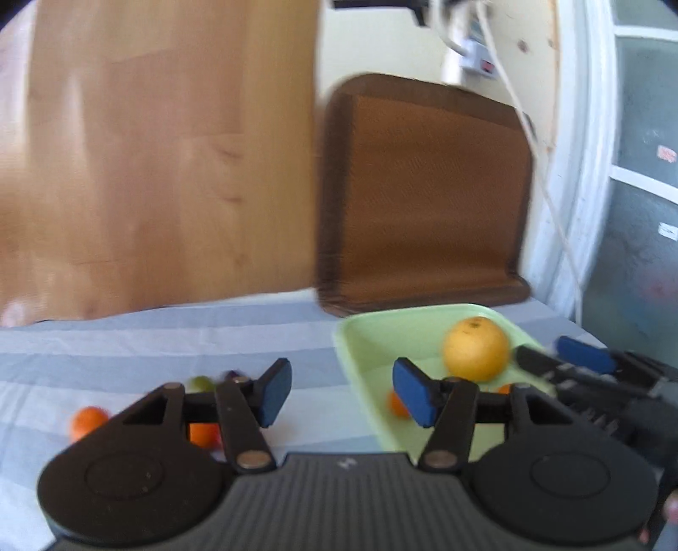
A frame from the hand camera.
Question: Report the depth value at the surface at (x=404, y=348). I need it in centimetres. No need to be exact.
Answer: That's 30 cm.

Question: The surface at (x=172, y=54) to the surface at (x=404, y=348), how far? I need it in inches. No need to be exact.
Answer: I'd say 17 in.

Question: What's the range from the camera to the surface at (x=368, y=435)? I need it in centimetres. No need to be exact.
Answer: 22 cm from the camera.

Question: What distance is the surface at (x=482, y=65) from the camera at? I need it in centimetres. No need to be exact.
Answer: Roughly 30 cm from the viewpoint.

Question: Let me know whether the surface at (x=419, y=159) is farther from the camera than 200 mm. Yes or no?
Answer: yes

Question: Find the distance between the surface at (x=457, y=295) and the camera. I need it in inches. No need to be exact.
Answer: Depth: 18 in.

